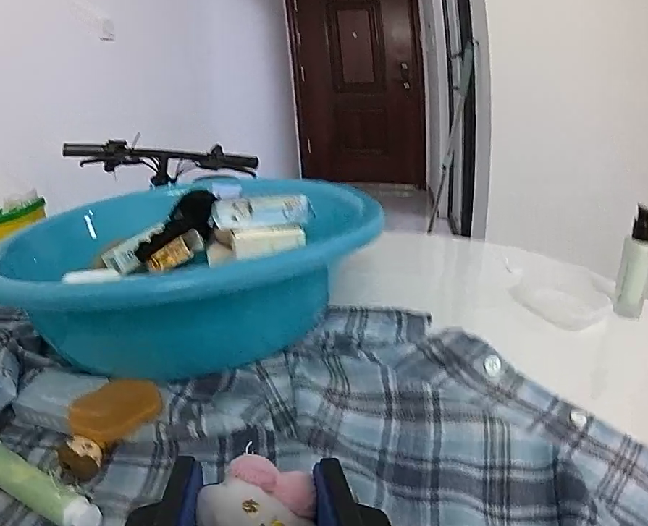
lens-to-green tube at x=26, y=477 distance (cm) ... 17.2
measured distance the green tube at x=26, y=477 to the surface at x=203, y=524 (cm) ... 15.6
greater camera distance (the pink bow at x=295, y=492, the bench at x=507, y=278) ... bench
